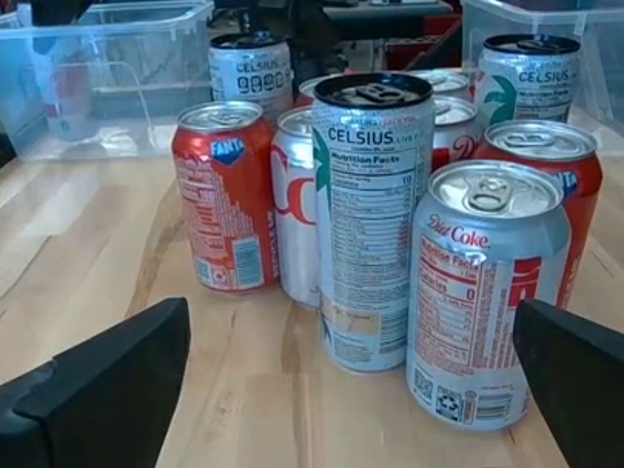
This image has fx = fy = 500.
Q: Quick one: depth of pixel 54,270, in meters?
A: 0.387 m
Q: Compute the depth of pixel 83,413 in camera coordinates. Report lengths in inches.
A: 2.6 in
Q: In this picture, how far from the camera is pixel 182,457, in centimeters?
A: 24.3 cm
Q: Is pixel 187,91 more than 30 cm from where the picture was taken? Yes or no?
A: yes
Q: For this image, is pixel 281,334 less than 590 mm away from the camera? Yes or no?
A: yes
